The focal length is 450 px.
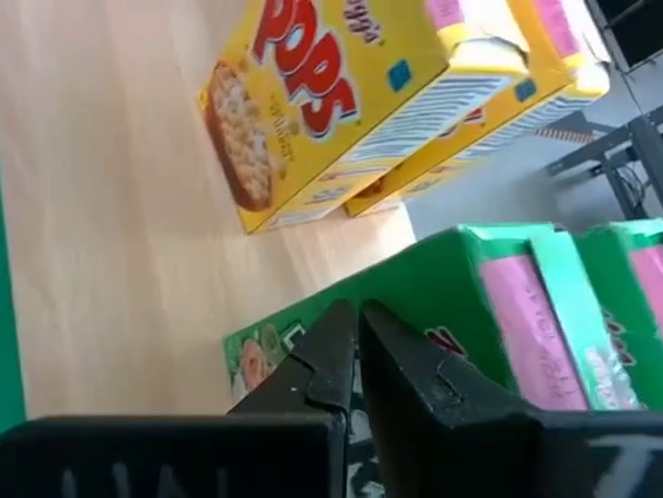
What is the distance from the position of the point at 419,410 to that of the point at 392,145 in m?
0.108

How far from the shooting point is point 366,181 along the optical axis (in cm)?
18.7

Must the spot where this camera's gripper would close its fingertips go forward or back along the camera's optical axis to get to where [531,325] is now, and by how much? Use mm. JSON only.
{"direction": "back", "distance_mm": 22}

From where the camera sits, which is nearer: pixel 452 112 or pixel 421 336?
pixel 421 336

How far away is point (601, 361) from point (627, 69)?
4.478 m

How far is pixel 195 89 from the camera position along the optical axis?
0.688 ft

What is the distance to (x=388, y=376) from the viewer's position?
0.077m

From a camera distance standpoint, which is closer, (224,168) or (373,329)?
(373,329)

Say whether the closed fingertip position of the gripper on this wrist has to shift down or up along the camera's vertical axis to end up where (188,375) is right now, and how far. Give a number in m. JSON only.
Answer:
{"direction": "down", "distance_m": 0.029}

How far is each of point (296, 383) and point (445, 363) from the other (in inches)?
0.97

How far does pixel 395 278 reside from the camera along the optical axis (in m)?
0.102

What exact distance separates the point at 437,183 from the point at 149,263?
142mm

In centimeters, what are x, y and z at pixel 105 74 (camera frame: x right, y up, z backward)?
(-9.5, 7.4, -18.6)

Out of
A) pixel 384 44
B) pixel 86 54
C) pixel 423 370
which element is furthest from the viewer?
pixel 86 54

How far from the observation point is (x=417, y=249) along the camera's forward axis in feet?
0.316

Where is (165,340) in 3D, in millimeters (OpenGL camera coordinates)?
(-62, -34, -166)

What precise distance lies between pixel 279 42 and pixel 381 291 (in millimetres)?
102

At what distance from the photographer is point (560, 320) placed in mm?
93

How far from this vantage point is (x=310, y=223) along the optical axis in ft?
0.729

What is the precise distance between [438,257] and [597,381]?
0.135 ft

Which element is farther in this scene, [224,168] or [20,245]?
[224,168]

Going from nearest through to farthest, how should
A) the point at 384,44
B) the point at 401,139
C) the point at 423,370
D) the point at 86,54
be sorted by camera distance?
1. the point at 423,370
2. the point at 384,44
3. the point at 401,139
4. the point at 86,54

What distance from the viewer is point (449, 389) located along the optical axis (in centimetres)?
6.4

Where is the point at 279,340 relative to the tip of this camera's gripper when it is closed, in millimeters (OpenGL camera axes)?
(-25, -11, -31)

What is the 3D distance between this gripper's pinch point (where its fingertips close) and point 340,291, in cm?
1.2

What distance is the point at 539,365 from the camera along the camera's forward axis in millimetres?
86

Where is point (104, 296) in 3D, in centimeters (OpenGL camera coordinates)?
(-8.1, -1.7, -15.8)
